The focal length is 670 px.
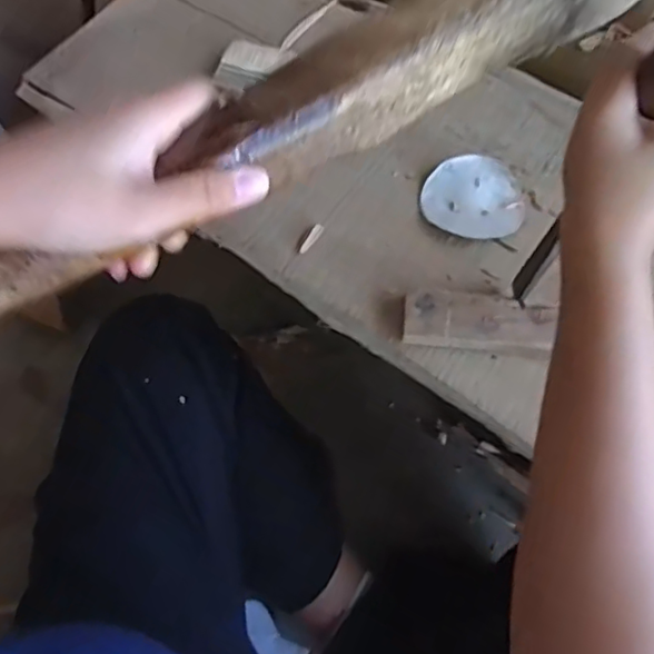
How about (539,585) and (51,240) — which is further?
(539,585)

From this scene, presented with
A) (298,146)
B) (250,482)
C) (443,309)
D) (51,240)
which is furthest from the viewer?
(250,482)

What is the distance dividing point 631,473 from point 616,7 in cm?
23.2

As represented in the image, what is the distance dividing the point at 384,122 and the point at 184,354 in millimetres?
367

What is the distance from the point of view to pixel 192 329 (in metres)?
0.641

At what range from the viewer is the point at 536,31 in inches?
12.78

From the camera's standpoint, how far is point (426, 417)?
2.700 ft

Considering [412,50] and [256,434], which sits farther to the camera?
[256,434]

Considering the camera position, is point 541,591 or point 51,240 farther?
point 541,591

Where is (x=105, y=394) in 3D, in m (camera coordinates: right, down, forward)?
(-0.197, 0.058, 0.598)

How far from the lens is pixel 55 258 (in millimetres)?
295

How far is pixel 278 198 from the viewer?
1.859ft

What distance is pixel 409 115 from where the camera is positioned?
1.062 feet

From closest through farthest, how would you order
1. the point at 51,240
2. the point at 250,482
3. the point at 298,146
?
the point at 51,240
the point at 298,146
the point at 250,482

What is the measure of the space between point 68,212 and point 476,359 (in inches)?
13.59

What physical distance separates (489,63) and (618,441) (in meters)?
0.189

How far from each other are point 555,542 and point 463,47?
235mm

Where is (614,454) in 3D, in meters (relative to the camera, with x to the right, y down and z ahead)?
(0.131, 0.057, 0.317)

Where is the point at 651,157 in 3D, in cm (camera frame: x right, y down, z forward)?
(14.5, -7.7, 30.1)

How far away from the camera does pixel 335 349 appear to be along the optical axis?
0.852m

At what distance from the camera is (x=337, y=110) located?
303 millimetres

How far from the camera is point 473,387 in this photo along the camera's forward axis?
518mm

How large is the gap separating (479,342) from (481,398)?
0.043 m
